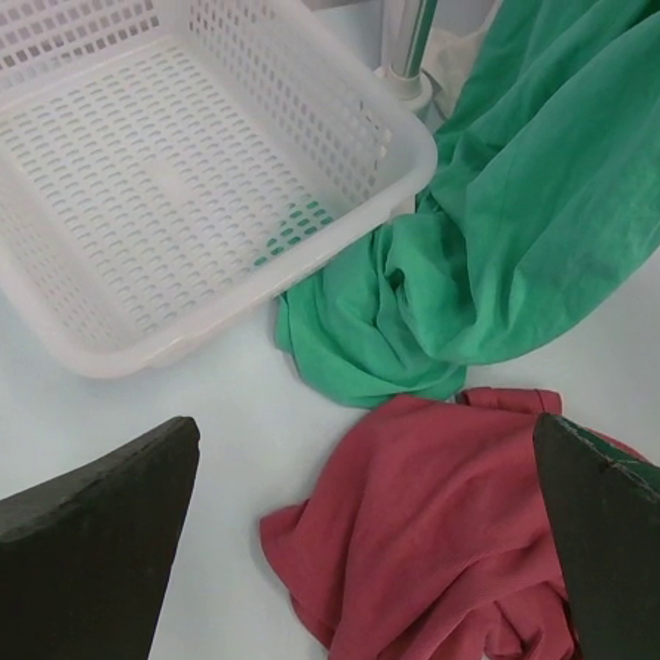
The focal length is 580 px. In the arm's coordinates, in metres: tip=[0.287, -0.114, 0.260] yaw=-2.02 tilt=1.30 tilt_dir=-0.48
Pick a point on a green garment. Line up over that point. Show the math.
Green garment: pixel (605, 111)
Where the gripper would land: (332, 536)
Gap right in the picture: about 0.120 m
Gap up in the picture: about 0.175 m
Picture right, in the arm's axes = (cos(yaw), sin(yaw)) = (cos(-2.02), sin(-2.02)) = (-0.434, -0.901)
Picture up, in the arm's axes = (-sin(yaw), cos(yaw)) = (0.901, -0.434)
Move = gap right * picture right + gap up * picture up = 0.120 * (-0.434, -0.901) + 0.175 * (0.901, -0.434) = (0.106, -0.184) m
Target = tip + move = (0.287, -0.114) + (0.106, -0.184) = (0.393, -0.298) m
Distance to move = sqrt(0.106^2 + (-0.184)^2) = 0.212 m
Lined up before moving (within 0.02 m)? 0.212 >= 0.02, so no
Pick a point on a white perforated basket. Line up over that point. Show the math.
White perforated basket: pixel (147, 163)
Where the gripper would land: (332, 536)
Gap right in the picture: about -0.157 m
Gap up in the picture: about 0.293 m
Picture right, in the arm's axes = (cos(yaw), sin(yaw)) = (cos(-2.02), sin(-2.02)) = (-0.434, -0.901)
Picture up, in the arm's axes = (-sin(yaw), cos(yaw)) = (0.901, -0.434)
Move = gap right * picture right + gap up * picture up = -0.157 * (-0.434, -0.901) + 0.293 * (0.901, -0.434) = (0.332, 0.014) m
Target = tip + move = (0.287, -0.114) + (0.332, 0.014) = (0.619, -0.100) m
Distance to move = sqrt(0.332^2 + 0.014^2) = 0.332 m
Lined up before moving (within 0.02 m)? 0.332 >= 0.02, so no
